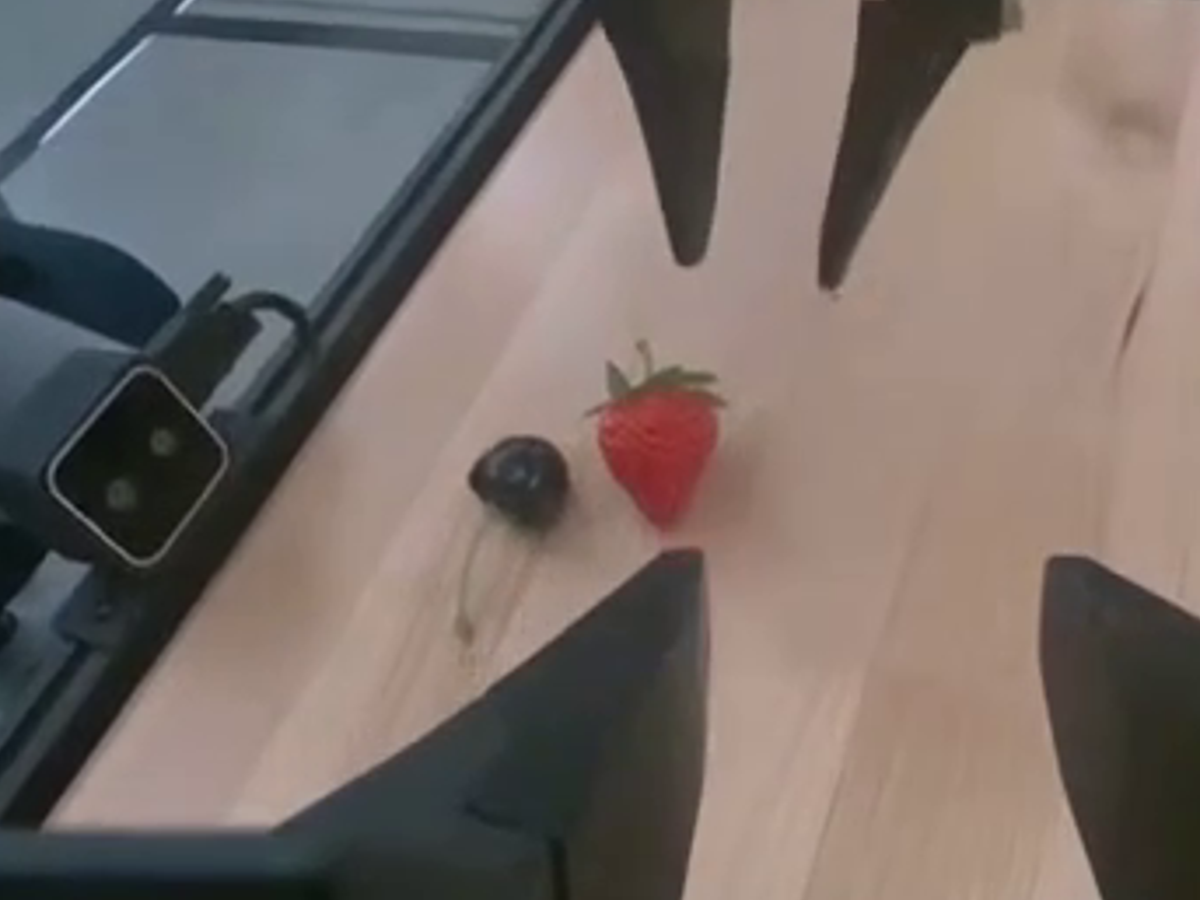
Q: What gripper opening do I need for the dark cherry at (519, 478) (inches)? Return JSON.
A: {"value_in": 1.0}
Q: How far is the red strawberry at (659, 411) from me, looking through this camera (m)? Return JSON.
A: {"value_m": 0.295}
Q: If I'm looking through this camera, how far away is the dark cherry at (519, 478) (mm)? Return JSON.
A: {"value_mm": 303}
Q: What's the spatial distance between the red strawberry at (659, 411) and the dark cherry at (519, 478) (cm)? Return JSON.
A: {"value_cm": 4.3}
